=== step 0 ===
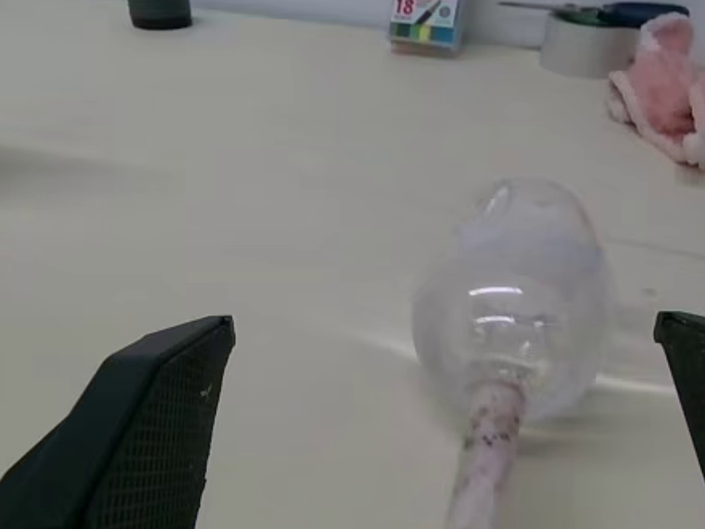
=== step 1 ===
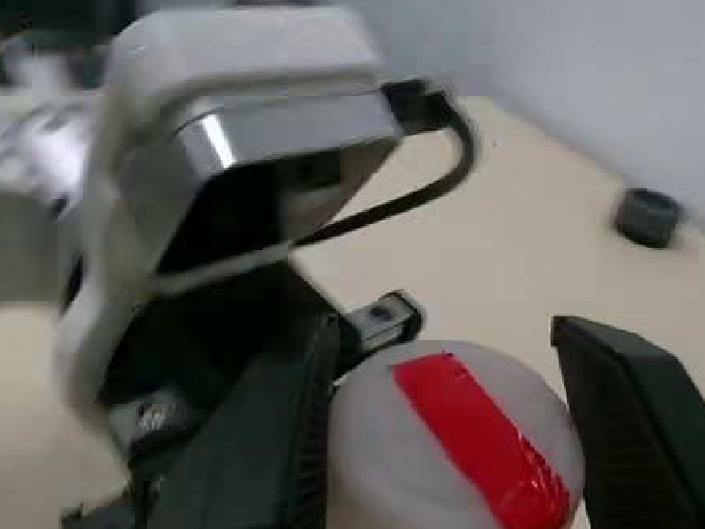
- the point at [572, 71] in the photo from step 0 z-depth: 62.5 centimeters
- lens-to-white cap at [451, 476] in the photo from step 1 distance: 8.1 centimeters
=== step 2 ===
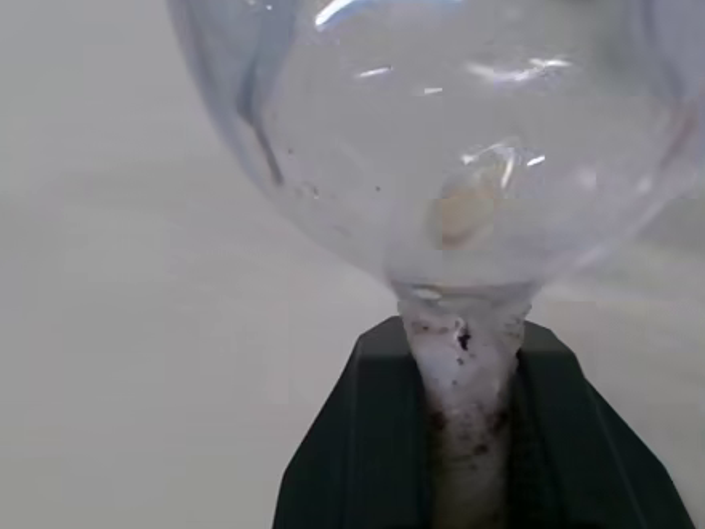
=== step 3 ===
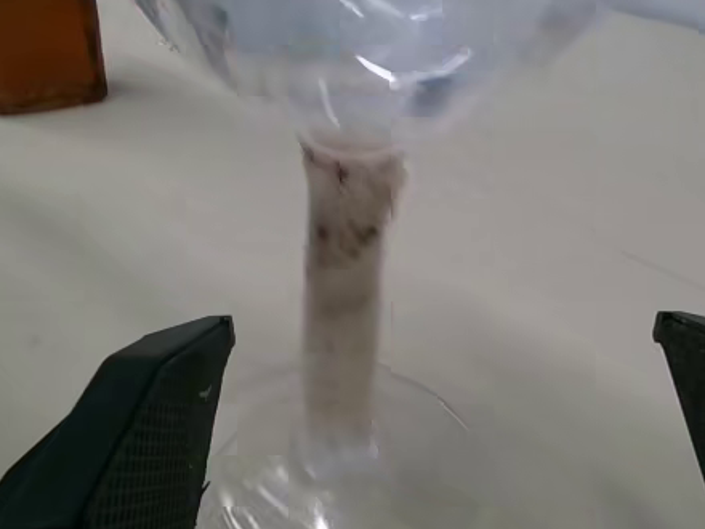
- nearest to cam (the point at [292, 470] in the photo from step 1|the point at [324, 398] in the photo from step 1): the point at [292, 470] in the photo from step 1
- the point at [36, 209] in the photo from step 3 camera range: 24.3 centimeters
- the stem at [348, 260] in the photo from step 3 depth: 10.1 centimeters
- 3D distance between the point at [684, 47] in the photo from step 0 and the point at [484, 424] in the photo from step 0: 54.7 centimeters
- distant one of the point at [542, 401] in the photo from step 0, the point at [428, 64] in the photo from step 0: the point at [428, 64] in the photo from step 0
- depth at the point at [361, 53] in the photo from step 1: 11.9 centimeters
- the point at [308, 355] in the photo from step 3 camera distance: 12.5 centimeters
